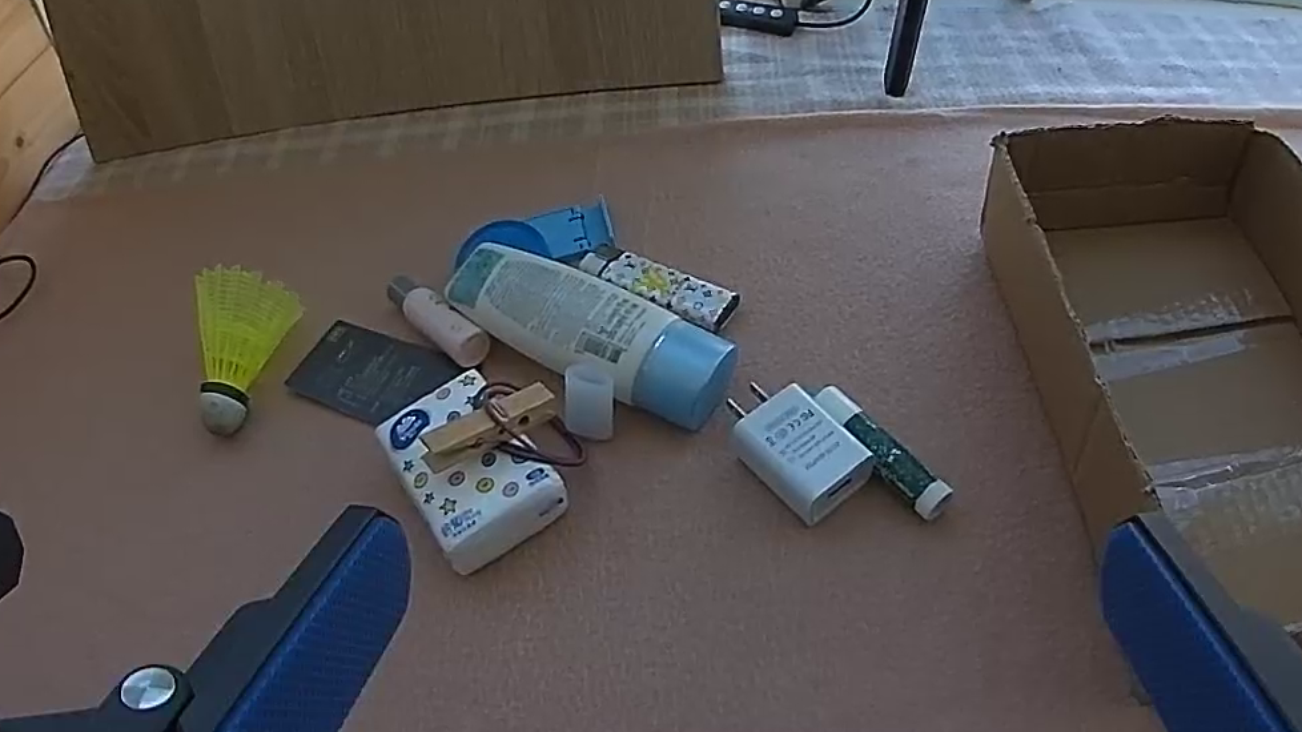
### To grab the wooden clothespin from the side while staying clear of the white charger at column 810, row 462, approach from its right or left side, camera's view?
Left.

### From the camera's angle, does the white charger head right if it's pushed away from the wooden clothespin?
Yes.

